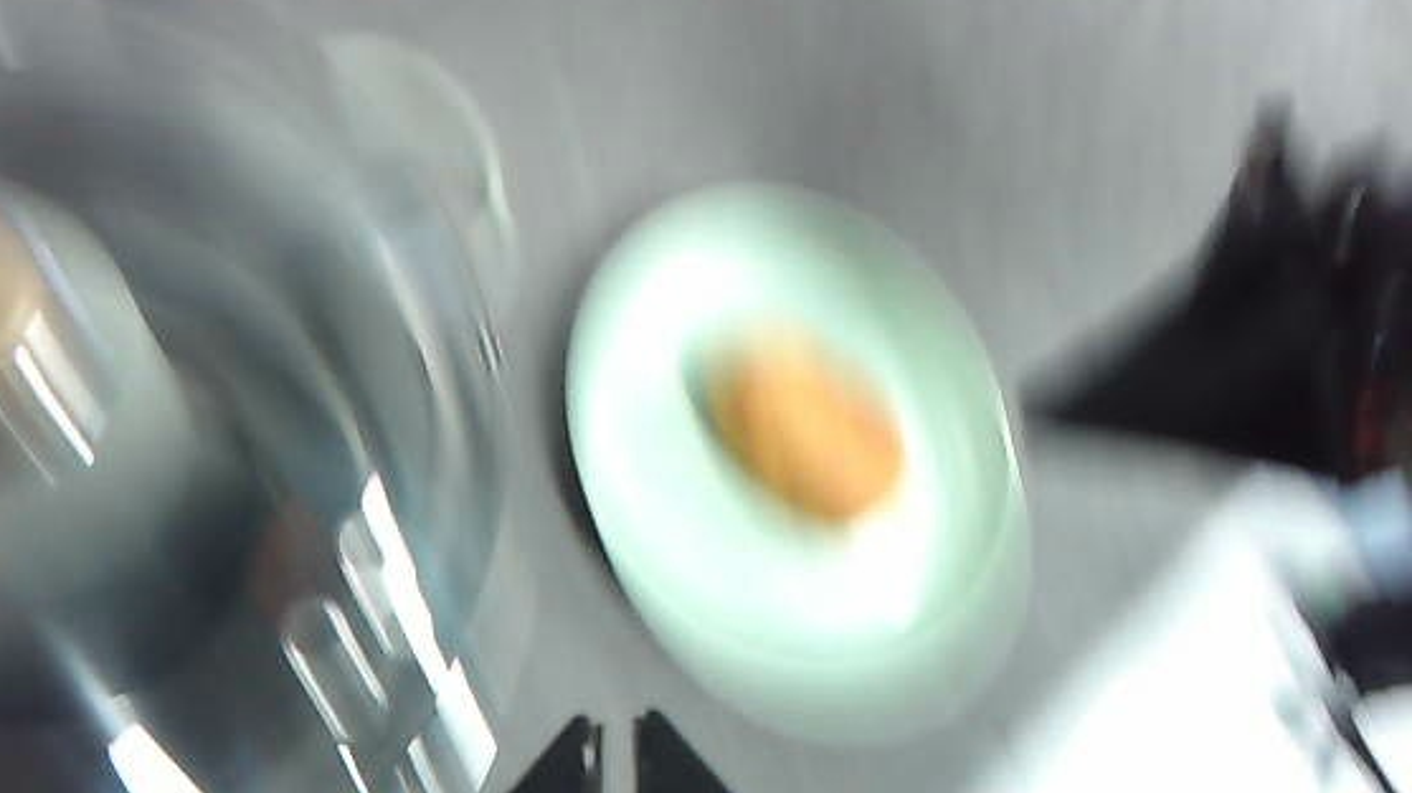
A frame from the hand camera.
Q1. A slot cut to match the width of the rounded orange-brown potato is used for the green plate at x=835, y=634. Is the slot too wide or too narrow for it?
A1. too narrow

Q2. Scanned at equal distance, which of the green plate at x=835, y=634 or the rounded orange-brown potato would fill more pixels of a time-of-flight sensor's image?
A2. the green plate

